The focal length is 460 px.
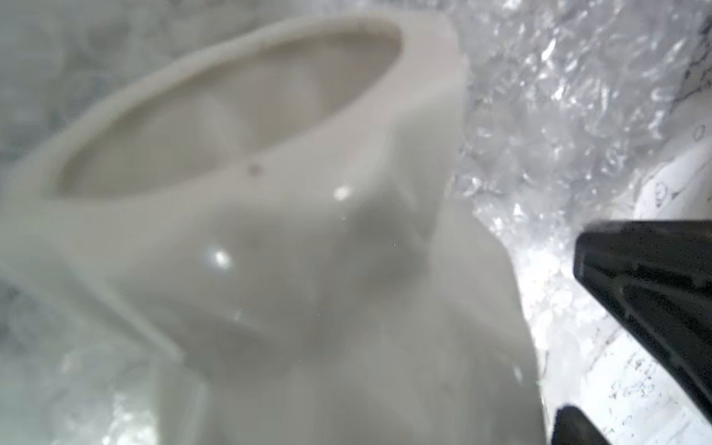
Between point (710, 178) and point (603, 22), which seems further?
point (710, 178)

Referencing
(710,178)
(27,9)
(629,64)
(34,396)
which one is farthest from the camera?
(710,178)

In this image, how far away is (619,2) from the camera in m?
0.099

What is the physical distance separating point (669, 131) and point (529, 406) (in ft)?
0.337

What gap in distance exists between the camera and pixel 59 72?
6.4cm

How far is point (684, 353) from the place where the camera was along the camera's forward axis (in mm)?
98

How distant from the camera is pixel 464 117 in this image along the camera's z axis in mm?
96

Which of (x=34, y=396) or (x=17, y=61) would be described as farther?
(x=34, y=396)

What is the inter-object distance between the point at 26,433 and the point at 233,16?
0.079 meters

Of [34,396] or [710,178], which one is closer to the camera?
[34,396]

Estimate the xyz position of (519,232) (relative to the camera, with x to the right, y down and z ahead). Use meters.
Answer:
(0.044, 0.002, 0.122)

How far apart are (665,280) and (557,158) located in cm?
3.5

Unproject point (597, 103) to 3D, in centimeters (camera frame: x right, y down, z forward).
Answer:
(6.2, -2.9, 11.2)

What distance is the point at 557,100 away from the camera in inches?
4.14

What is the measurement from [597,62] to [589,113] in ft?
0.041

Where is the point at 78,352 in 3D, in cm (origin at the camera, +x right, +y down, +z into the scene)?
(-4.8, 2.1, 8.6)

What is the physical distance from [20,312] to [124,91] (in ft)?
0.126

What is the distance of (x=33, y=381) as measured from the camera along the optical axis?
3.34 inches

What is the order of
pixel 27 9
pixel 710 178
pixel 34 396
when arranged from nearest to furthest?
pixel 27 9 < pixel 34 396 < pixel 710 178

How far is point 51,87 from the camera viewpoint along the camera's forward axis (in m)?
0.064

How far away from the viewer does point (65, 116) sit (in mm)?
67

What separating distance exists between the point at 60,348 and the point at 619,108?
13.4cm

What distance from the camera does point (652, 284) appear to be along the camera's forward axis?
99mm
